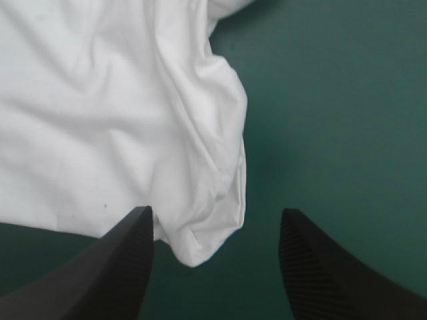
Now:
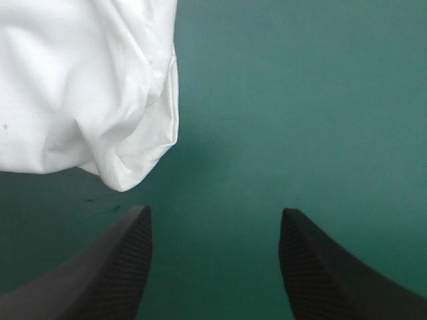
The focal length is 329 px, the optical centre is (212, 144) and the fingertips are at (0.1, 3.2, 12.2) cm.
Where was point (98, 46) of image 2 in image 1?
[178, 144]
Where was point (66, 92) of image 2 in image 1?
[152, 180]
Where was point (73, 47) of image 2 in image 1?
[159, 146]
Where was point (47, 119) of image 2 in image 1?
[138, 200]
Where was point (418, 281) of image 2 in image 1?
out of view
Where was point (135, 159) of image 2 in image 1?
[206, 237]
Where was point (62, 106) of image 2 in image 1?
[149, 192]
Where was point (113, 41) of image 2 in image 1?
[189, 149]
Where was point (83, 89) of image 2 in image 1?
[165, 182]
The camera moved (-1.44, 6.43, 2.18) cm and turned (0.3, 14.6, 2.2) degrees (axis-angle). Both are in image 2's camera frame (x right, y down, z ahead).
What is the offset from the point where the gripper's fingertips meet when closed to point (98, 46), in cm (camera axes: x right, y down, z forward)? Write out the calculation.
Match in image 1: (178, 144)
Lens distortion: small
Corrected for the turn = (178, 144) rotated by (-0.3, -14.6, -2.2) degrees = (89, 149)
Parallax in y = 149 − 46 = 103 px
Pixels from centre = 149 − 144 = 5 px
Depth = (focal length × move down − pixels from centre × move ahead) / parallax = (329 × 6.43 − 5 × 2.18) / 103 = (2115.47 − 10.9) / 103 = 2104.57 / 103 = 20.4 cm
Right of the camera = (x − centre x) × depth / focal length = (98 − 212) × 20.4 / 329 = -7.1 cm
Down from the camera = (y − centre y) × depth / focal length = (46 − 144) × 20.4 / 329 = -6.1 cm
From the fingertips = (right, down, depth) − fingertips = (-7.1, -6.1, 20.4) − (0.1, 3.2, 12.2) = (-7.2, -9.3, 8.2) cm
Is that point where the fingertips would close? no
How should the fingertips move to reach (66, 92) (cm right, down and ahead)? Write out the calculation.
Match in image 1: (152, 180)
Lens distortion: small
Corrected for the turn = (152, 180) rotated by (-0.3, -14.6, -2.2) degrees = (61, 189)
Parallax in y = 189 − 92 = 97 px
Pixels from centre = 189 − 144 = 45 px
Depth = (focal length × move down − pixels from centre × move ahead) / parallax = (329 × 6.43 − 45 × 2.18) / 97 = (2115.47 − 98.1) / 97 = 2017.37 / 97 = 20.8 cm
Right of the camera = (x − centre x) × depth / focal length = (66 − 212) × 20.8 / 329 = -9.2 cm
Down from the camera = (y − centre y) × depth / focal length = (92 − 144) × 20.8 / 329 = -3.3 cm
From the fingertips = (right, down, depth) − fingertips = (-9.2, -3.3, 20.8) − (0.1, 3.2, 12.2) = (-9.3, -6.5, 8.6) cm
Is that point where the fingertips would close? no
